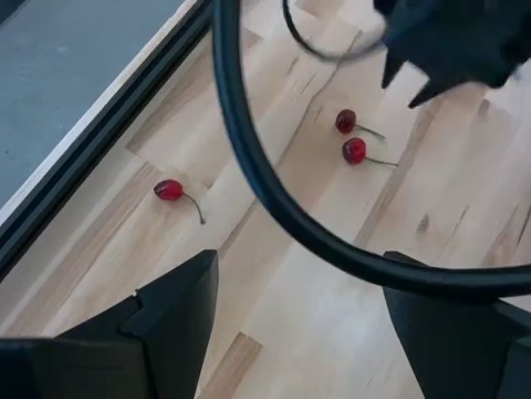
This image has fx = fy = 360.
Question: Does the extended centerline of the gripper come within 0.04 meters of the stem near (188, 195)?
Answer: No.

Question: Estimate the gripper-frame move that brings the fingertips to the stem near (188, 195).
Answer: Left by 0.082 meters, down by 0.047 meters, forward by 0.206 meters.

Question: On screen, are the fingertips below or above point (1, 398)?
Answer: Above.

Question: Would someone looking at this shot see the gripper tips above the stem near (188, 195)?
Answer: No.

